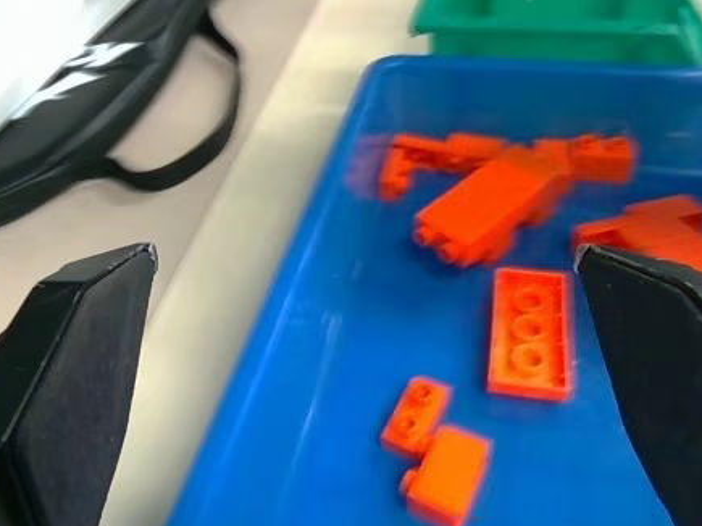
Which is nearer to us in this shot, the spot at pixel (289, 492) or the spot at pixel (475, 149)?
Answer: The spot at pixel (289, 492) is closer to the camera.
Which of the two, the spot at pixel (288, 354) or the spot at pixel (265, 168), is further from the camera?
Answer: My answer is the spot at pixel (265, 168).
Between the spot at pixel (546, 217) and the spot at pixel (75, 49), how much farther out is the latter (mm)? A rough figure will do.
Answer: About 119mm.
